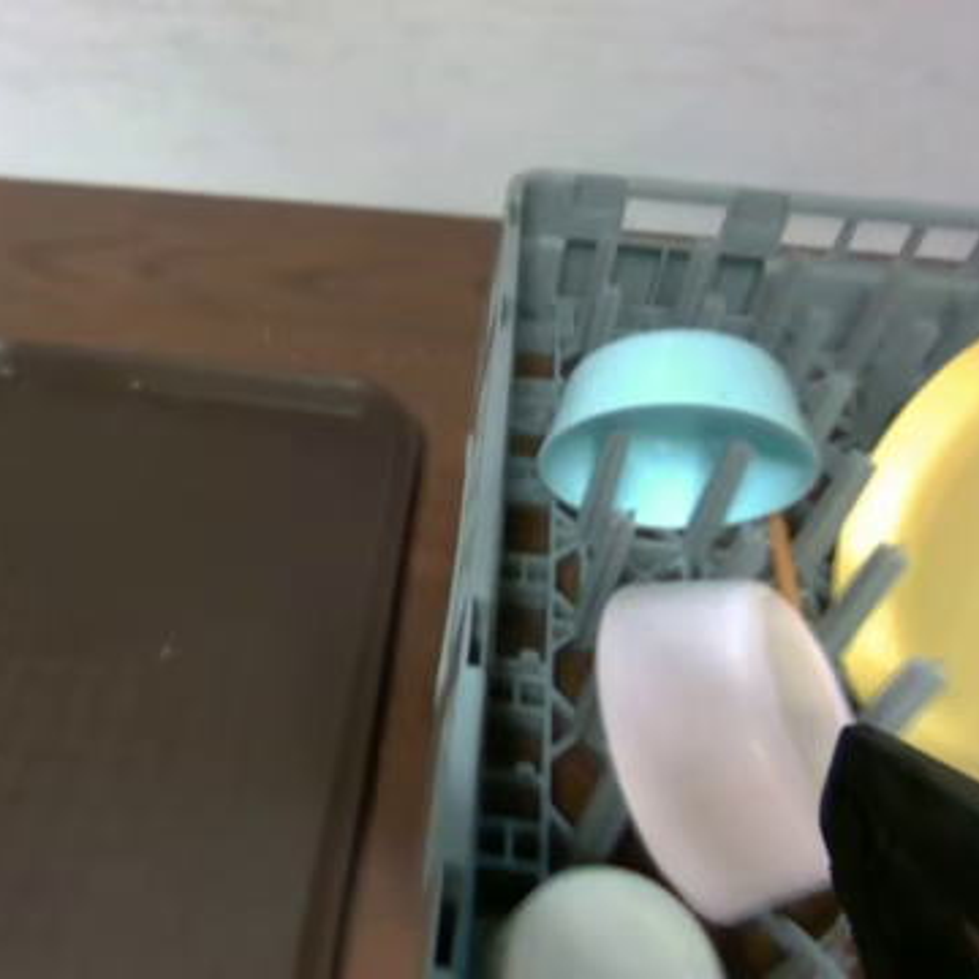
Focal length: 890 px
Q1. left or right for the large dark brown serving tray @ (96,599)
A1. left

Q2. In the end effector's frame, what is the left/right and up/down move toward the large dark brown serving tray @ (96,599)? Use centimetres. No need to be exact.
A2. 13 cm to the left, then 16 cm down

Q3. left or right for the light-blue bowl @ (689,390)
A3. right

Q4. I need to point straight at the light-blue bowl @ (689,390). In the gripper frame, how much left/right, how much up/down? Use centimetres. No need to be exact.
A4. 12 cm to the right, then 4 cm down

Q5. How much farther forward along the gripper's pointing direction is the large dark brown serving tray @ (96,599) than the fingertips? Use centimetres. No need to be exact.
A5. roughly 29 cm

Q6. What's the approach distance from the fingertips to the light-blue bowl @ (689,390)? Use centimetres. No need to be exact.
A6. roughly 26 cm

